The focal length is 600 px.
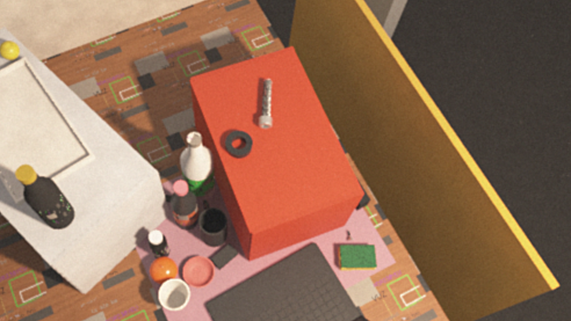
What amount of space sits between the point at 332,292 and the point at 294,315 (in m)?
0.109

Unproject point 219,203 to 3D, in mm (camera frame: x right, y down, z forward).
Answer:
(-168, 110, 1540)

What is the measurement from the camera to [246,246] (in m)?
1.405

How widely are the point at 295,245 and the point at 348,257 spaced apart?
136mm

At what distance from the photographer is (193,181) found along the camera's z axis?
1406 millimetres

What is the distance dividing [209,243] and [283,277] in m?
0.198

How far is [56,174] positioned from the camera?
1224 millimetres

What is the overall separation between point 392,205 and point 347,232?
0.543 meters

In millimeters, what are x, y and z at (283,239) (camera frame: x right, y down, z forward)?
(-4, 185, 1417)

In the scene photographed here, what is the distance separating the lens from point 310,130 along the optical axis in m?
1.375

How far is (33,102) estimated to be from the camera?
1.282m

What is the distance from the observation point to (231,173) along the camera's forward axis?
131.7 centimetres

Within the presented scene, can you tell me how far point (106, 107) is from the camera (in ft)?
5.311

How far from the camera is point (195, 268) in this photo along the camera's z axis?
1466 mm

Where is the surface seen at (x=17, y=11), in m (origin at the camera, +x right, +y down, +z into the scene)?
(-0.662, -0.370, 1.457)

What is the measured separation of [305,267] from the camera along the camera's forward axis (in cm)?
148.3
